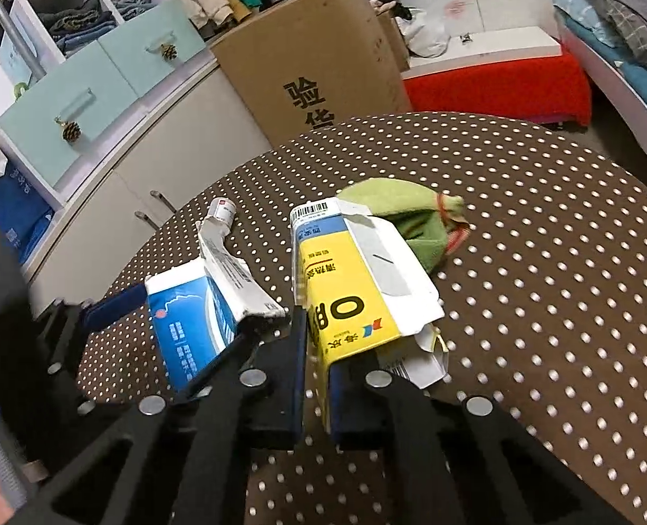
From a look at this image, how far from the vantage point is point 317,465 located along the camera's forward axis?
13.7cm

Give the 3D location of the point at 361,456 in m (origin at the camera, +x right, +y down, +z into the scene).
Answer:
(0.018, 0.091, 0.132)

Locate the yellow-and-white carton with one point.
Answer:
(346, 299)

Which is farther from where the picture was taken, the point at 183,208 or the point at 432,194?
the point at 183,208

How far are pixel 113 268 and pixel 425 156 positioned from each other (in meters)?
0.69

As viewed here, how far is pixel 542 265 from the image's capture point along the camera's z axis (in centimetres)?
14.3

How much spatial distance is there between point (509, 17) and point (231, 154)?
133.4 cm

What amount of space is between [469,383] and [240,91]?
1050 mm

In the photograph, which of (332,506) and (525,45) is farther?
(525,45)

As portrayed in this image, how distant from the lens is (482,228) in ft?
0.57

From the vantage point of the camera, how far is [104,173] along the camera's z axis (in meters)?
0.60

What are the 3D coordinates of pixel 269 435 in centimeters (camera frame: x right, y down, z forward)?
(-1.2, 3.9, 6.6)

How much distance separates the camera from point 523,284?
0.14 meters

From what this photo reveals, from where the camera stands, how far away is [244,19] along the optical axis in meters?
0.91

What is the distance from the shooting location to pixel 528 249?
0.15 metres

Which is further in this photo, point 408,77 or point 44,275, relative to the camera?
point 408,77

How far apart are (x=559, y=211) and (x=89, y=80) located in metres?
0.97

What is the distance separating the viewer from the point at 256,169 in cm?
34.1
